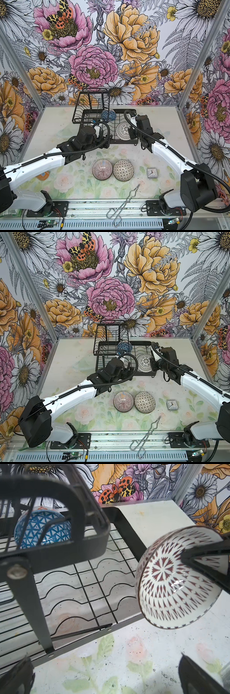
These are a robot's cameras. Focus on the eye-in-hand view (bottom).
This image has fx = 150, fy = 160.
- Tell me whether the held bowl at column 170, row 591 is left or right of the end effector.
(1) right (2) left
- (1)
- How much further along its pointing direction must the tool tip go to reach the level of the held bowl at column 170, row 591?
(1) 40.9 centimetres (2) 22.6 centimetres (3) 12.5 centimetres
- (3)
